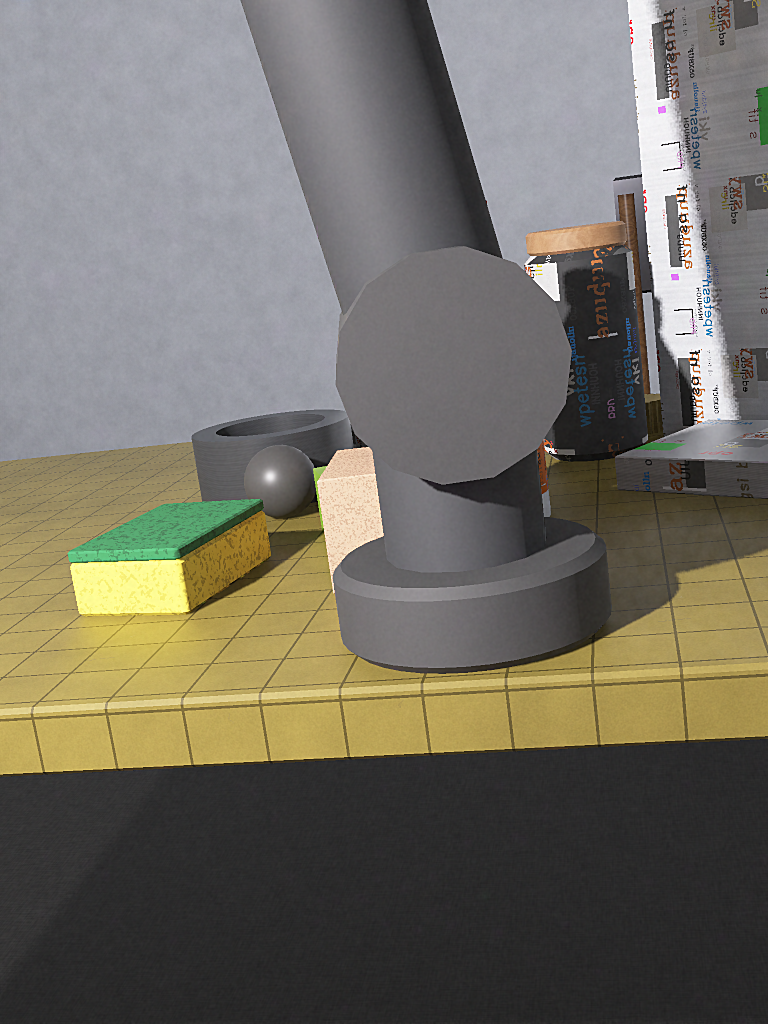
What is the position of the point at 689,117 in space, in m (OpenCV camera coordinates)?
(0.195, -0.252, 0.799)

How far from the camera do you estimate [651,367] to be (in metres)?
3.453

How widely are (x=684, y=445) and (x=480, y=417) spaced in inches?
12.31

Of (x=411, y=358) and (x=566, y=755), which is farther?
(x=566, y=755)

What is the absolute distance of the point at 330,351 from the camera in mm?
3672

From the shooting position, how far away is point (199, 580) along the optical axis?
0.621 metres

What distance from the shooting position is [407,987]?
139.4 centimetres

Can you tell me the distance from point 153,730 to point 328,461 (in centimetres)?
35.5

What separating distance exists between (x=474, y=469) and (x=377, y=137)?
12.7 cm

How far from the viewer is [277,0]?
45.4 cm

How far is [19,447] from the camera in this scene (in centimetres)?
401.2

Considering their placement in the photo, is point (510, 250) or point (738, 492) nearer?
point (738, 492)

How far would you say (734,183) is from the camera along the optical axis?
0.787 metres

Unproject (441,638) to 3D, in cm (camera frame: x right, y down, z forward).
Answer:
(2.2, 4.8, 47.9)

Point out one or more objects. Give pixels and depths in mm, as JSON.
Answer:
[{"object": "sponge", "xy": [169, 558], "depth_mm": 605}, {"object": "ball", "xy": [280, 480], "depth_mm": 768}]

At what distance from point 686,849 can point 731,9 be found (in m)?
1.135

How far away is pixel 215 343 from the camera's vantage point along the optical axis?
147.87 inches

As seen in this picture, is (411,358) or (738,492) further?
(738,492)
